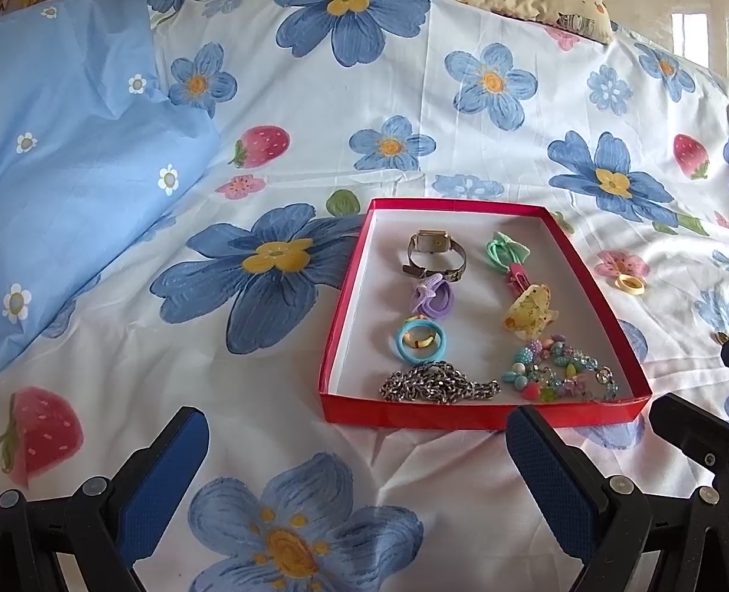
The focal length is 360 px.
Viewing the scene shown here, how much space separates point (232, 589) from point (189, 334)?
0.227 m

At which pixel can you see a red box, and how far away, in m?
(351,308), 0.296 m

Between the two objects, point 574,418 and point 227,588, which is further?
point 574,418

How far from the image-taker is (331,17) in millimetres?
510

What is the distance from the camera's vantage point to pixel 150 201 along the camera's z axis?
476mm

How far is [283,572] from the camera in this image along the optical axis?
151 mm

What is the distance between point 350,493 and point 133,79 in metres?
0.835

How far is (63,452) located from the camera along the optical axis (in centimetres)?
18.6

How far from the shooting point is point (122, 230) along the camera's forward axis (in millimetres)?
431

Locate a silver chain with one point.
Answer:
[437, 383]

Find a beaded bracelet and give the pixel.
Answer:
[564,370]

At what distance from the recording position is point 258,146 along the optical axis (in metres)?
0.630

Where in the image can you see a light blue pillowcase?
(27, 167)

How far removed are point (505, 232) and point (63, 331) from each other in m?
0.509

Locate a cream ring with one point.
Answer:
[630, 286]

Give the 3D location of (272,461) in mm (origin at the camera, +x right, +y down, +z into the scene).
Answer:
(-56, 101, 200)

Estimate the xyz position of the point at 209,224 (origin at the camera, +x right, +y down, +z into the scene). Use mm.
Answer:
(-221, -102, 479)

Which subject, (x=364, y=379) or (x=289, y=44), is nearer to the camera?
(x=364, y=379)

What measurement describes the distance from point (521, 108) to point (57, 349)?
2.559ft

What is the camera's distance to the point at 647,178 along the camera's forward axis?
0.546 meters

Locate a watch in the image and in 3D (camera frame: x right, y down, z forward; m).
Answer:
[434, 252], at (0.072, -0.045, 0.368)

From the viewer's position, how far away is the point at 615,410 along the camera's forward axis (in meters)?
0.179

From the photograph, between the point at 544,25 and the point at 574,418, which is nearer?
the point at 574,418
